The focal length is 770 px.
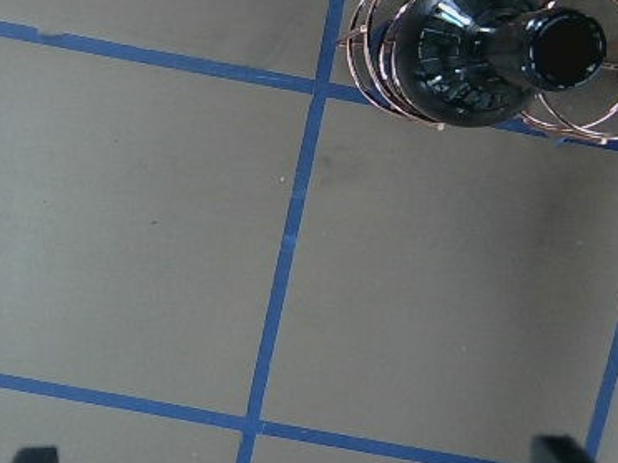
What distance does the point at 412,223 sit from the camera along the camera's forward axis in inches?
20.80

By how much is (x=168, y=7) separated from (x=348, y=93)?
13.1cm

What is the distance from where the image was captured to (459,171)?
1.719 ft

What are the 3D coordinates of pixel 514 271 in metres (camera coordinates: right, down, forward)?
(0.139, 0.026, 0.541)

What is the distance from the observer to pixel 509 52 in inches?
11.00

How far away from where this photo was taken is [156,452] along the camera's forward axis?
547 millimetres

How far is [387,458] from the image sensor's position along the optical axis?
562 millimetres

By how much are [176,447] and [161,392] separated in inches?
1.64

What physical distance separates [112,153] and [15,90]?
76 millimetres

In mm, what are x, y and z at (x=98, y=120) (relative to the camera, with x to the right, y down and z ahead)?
(-139, -74, 496)

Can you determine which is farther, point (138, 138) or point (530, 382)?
point (530, 382)

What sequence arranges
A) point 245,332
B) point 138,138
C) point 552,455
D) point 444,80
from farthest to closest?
1. point 245,332
2. point 138,138
3. point 444,80
4. point 552,455

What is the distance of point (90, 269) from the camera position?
51.6 cm

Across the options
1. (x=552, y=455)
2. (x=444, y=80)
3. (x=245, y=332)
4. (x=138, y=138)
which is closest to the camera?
(x=552, y=455)

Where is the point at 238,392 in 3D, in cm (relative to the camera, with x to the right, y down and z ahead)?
(-5.0, 11.2, 54.3)

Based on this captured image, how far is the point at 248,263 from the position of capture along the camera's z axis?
0.53m

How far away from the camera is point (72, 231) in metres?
0.51

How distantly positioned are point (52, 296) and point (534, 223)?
0.33m

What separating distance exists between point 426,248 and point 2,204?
0.944ft

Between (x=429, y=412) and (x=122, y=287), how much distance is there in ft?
0.76

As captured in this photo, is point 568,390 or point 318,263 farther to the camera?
point 568,390

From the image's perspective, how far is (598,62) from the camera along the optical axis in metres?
0.26
